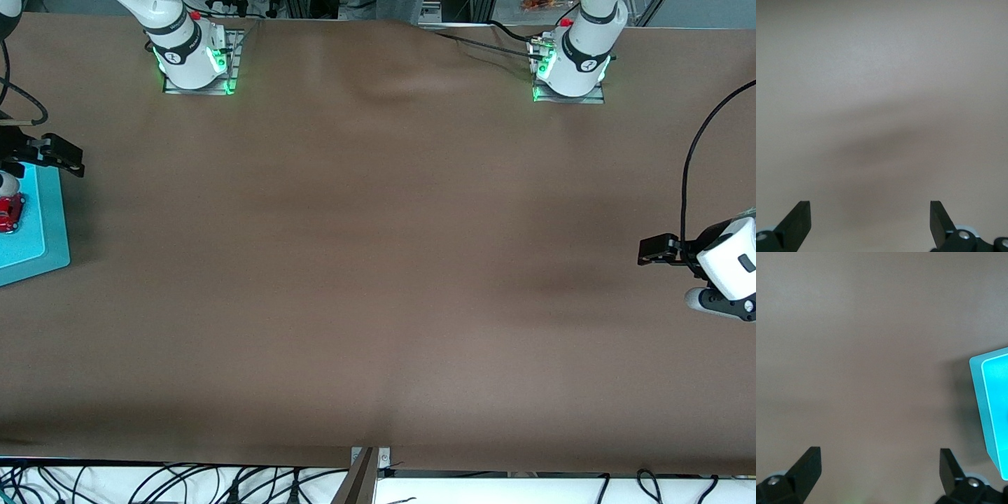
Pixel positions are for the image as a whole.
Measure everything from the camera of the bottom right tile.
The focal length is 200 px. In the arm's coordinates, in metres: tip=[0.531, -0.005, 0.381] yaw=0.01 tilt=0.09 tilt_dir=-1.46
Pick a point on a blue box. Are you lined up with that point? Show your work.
Blue box: pixel (983, 404)
Spot straight below the gripper: (888, 372)
Gap right in the picture ≈ 0.238 m
Gap up in the picture ≈ -0.077 m
Picture right, in the arm's axes = (cos(yaw), sin(yaw)) = (cos(0.01), sin(0.01)) = (1.000, 0.010)
Picture up, in the arm's axes = (-sin(yaw), cos(yaw)) = (-0.010, 1.000)
Move = gap right * picture right + gap up * picture up = 0.238 * (1.000, 0.010) + (-0.077) * (-0.010, 1.000) = (0.239, -0.075) m
New position = tip + move = (0.531, -0.005) + (0.239, -0.075) = (0.770, -0.080) m
Distance to move = sqrt(0.239^2 + (-0.075)^2) = 0.250 m
Lined up (within 0.02 m)? 0.250 >= 0.02, so no
